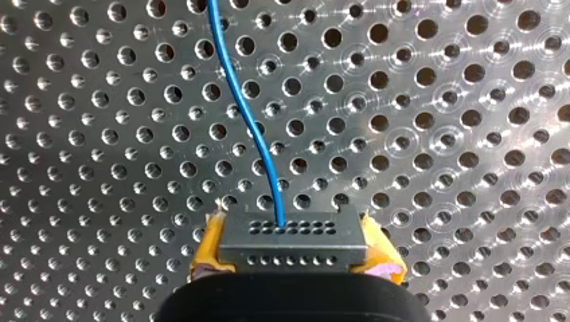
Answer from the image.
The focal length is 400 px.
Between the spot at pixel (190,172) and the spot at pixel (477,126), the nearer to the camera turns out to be the spot at pixel (477,126).
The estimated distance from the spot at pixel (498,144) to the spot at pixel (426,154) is 3.1 centimeters.
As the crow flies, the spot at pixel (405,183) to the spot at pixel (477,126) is 4.2 centimeters.
